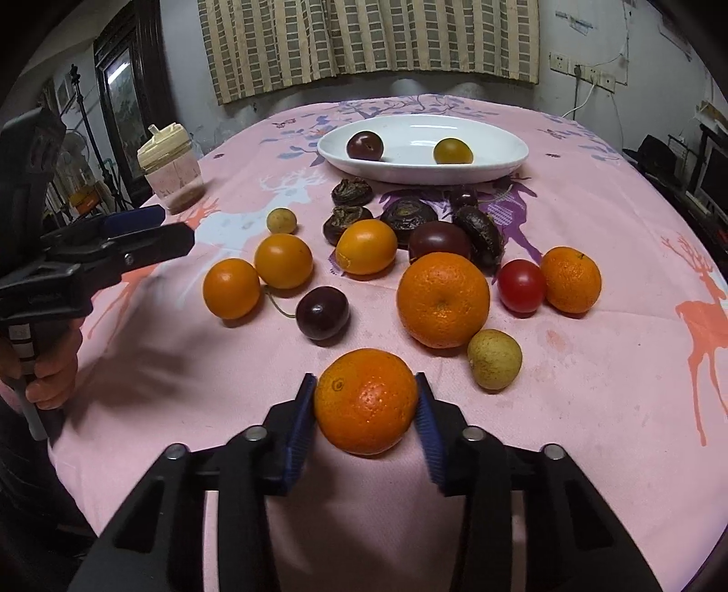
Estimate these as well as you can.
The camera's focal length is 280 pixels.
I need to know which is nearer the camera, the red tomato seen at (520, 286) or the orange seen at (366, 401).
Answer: I'd say the orange.
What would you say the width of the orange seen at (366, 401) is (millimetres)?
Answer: 39 mm or so.
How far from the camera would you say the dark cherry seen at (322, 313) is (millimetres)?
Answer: Around 136 mm.
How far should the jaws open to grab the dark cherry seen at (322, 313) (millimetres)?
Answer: Best guess: 29 mm.
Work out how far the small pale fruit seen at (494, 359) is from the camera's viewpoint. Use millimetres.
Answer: 109 mm from the camera.
